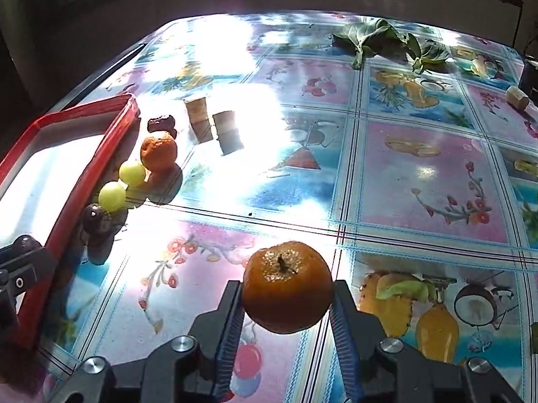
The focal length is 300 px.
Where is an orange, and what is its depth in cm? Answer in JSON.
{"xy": [286, 280], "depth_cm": 10.2}
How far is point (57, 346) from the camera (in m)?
0.153
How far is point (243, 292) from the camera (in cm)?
10.7
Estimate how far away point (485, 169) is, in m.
0.234
